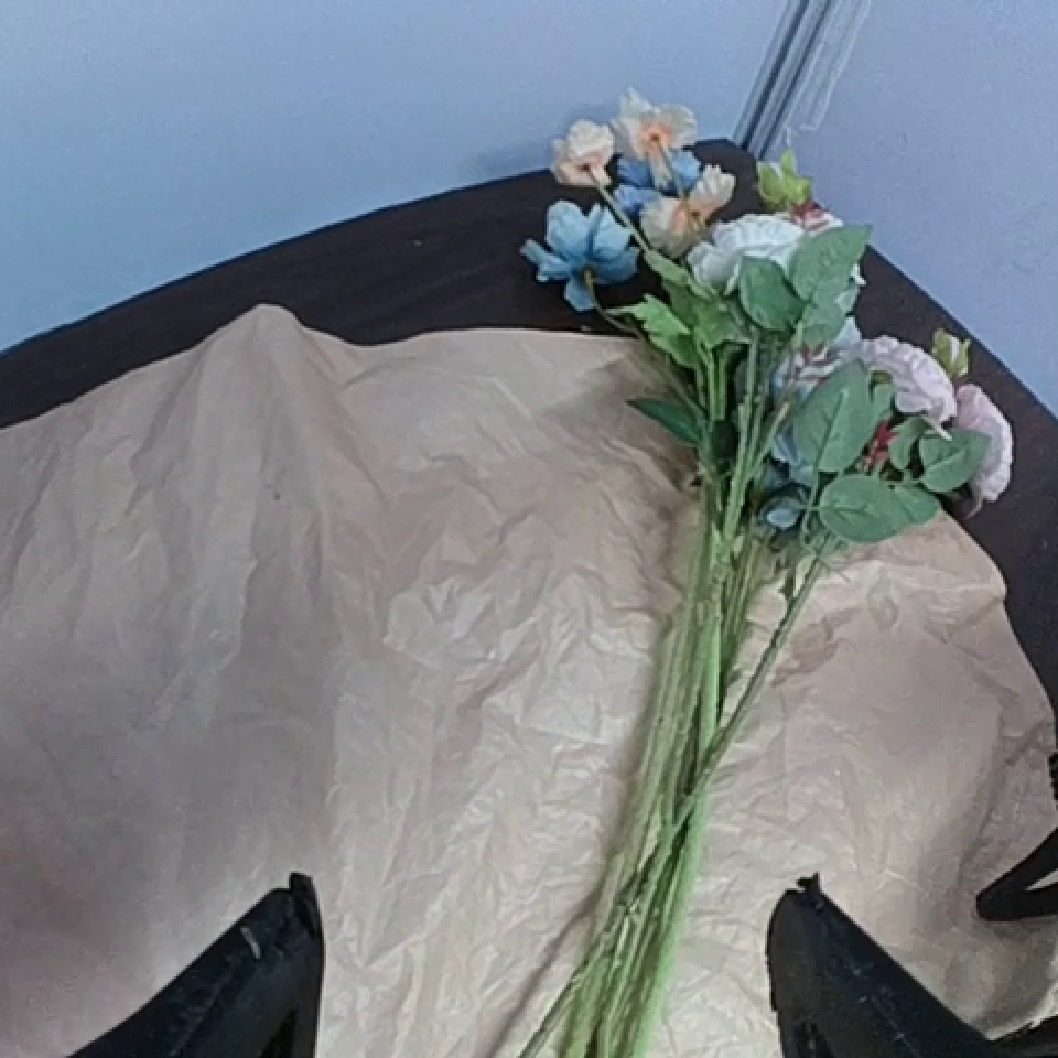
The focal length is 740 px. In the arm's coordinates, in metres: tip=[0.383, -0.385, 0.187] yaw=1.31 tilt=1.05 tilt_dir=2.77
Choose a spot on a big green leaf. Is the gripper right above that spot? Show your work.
Big green leaf: at (834, 424)
Going straight down, the gripper lands at: (454, 969)
Offset right in the picture: about 0.151 m
Offset up in the picture: about 0.218 m
Picture right, in the arm's axes = (cos(yaw), sin(yaw)) = (cos(1.31), sin(1.31)) = (0.258, 0.966)
Picture up, in the arm's axes = (-sin(yaw), cos(yaw)) = (-0.966, 0.258)
Move = offset right * picture right + offset up * picture up = 0.151 * (0.258, 0.966) + 0.218 * (-0.966, 0.258) = (-0.172, 0.202) m
Target = tip + move = (0.383, -0.385) + (-0.172, 0.202) = (0.211, -0.183) m
Length of the move = sqrt((-0.172)^2 + 0.202^2) = 0.265 m
Lined up (within 0.02 m)? 0.265 >= 0.02, so no
